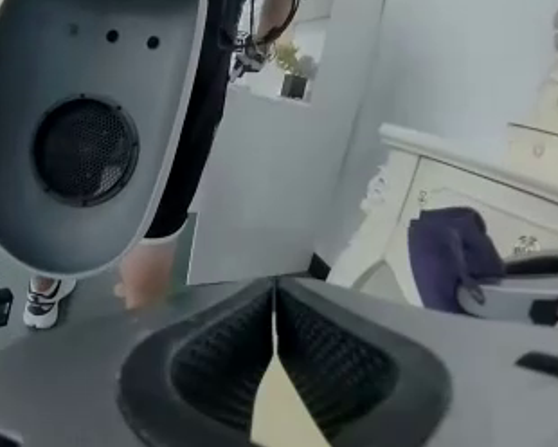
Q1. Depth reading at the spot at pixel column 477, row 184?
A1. I'd estimate 32.4 centimetres.

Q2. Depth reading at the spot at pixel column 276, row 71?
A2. I'd estimate 127.5 centimetres.

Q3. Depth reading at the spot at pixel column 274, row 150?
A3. I'd estimate 94.9 centimetres.

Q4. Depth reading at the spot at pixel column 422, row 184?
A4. I'd estimate 41.6 centimetres.

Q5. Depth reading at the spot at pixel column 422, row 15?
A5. I'd estimate 72.7 centimetres.

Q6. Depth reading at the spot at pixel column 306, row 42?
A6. I'd estimate 126.8 centimetres.

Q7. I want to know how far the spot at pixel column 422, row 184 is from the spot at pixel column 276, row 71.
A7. It's about 116.3 centimetres.

